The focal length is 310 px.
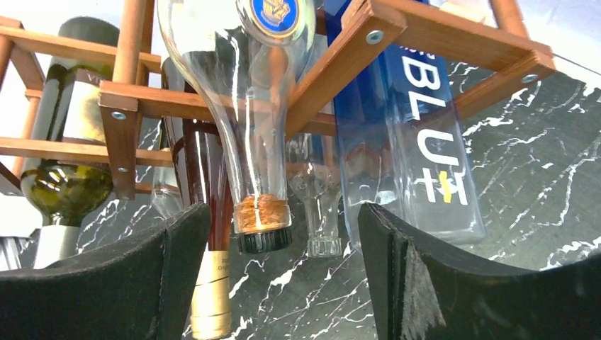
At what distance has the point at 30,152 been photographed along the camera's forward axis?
0.812ft

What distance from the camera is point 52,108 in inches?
11.53

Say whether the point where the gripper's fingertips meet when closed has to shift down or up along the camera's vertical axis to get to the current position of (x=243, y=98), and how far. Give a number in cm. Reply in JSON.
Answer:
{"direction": "up", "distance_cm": 5.6}

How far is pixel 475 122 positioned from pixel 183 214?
0.316 meters

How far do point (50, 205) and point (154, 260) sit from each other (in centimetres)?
26.4

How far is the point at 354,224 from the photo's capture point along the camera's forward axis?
0.186 meters

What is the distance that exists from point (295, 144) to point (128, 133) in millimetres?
131

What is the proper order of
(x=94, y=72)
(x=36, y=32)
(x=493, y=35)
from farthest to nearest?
(x=94, y=72), (x=36, y=32), (x=493, y=35)

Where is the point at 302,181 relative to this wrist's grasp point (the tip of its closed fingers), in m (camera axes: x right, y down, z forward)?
(0.009, -0.010, 0.135)

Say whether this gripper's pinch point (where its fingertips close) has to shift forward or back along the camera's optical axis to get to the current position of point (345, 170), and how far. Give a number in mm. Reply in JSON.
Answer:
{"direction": "forward", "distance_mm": 56}

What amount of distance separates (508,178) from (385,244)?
0.260 metres

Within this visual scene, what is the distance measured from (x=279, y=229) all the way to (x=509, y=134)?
0.917 ft

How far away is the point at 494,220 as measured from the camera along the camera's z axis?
29.2 centimetres

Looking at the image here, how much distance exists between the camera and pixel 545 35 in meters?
0.314

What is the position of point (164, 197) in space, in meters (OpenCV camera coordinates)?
(-0.141, 0.025, 0.316)

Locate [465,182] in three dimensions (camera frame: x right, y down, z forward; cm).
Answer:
(9.4, 0.5, 17.4)

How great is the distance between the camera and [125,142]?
221 mm

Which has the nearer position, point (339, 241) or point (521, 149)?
point (339, 241)

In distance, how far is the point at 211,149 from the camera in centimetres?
24.3

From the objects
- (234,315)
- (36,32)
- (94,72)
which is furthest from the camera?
(234,315)

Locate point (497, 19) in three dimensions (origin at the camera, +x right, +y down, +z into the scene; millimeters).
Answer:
(119, -93, 184)

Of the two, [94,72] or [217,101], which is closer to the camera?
[217,101]

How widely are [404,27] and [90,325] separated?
0.481 feet

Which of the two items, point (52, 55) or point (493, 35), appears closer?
point (493, 35)

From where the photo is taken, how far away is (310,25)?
16.4cm

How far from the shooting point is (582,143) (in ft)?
0.932

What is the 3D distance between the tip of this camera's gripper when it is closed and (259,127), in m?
0.046
